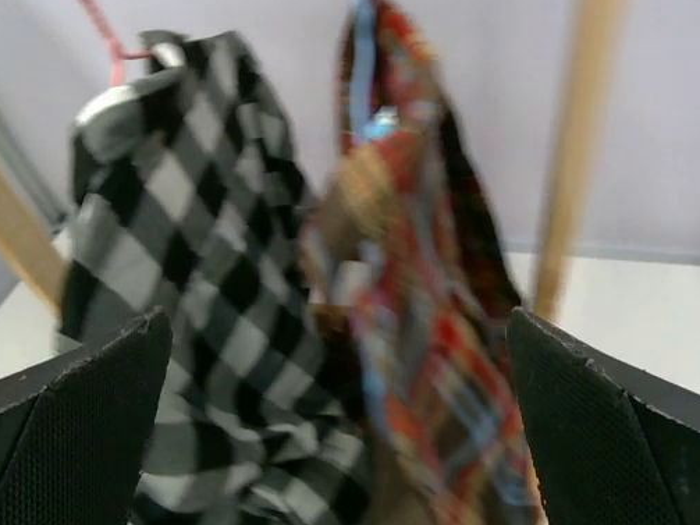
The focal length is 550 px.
What distance is pixel [472, 127] from the camera at (centimeters)? -> 71.7 centimetres.
How far from the camera would you say the shirt at pixel [198, 252] is (centimeters)? -> 42.8 centimetres.
Pixel [356, 300] is how far from the camera (centimeters)? -> 25.6 centimetres.
